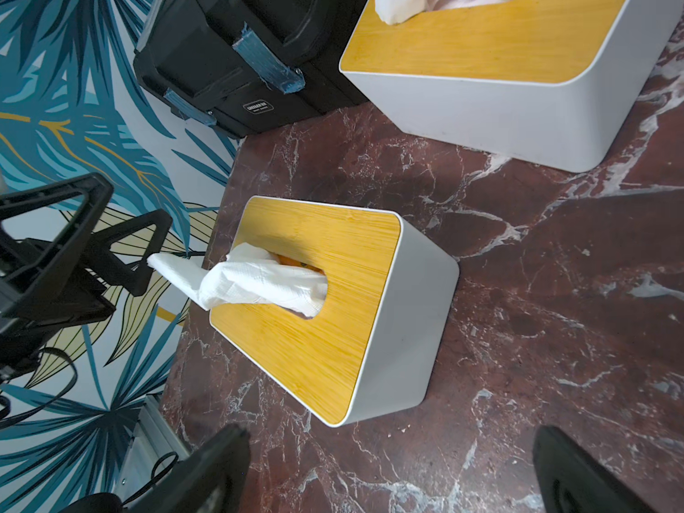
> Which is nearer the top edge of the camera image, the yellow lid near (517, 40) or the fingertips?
The yellow lid near (517, 40).
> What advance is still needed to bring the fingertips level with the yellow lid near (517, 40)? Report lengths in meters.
0.139 m.
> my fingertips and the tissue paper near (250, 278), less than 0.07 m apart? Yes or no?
No.
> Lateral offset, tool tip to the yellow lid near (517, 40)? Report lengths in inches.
Right 2.7 in.
